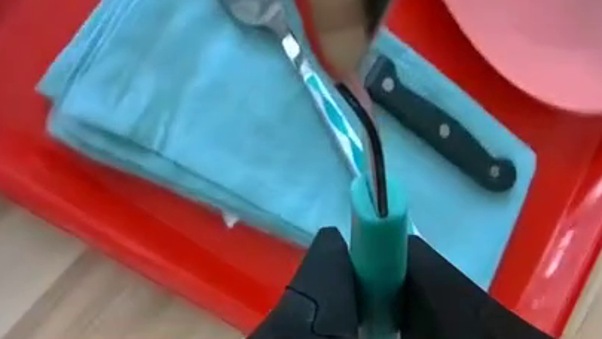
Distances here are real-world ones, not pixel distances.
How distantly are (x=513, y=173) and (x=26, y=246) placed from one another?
24.0cm

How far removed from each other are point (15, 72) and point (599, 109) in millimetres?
304

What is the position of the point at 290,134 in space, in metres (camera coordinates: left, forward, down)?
(0.004, 0.228, -0.016)

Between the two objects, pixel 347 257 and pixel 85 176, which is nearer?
pixel 347 257

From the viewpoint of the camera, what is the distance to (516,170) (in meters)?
0.270

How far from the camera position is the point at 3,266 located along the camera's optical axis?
196 mm

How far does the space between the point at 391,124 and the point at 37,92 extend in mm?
156

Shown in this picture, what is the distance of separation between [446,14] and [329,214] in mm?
129

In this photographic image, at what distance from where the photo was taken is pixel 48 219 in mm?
186

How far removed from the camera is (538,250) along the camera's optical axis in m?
0.283

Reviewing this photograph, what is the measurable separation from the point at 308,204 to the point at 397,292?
0.145 meters

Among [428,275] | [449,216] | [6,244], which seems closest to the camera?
[428,275]

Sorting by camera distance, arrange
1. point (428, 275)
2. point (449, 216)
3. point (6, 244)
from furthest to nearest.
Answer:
1. point (449, 216)
2. point (6, 244)
3. point (428, 275)

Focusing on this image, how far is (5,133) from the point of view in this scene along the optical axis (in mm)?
190

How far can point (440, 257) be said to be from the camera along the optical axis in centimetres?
8.9

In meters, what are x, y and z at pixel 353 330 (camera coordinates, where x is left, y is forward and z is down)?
(-0.007, 0.064, 0.022)

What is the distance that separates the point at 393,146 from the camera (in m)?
0.244

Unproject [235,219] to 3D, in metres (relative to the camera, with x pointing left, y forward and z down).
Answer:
(0.029, 0.223, 0.023)

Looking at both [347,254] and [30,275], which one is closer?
[347,254]

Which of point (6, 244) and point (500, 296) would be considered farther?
point (500, 296)

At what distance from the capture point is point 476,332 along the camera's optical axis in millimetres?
62

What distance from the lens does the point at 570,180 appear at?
0.956ft

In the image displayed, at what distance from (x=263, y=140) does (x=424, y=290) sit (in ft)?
0.503
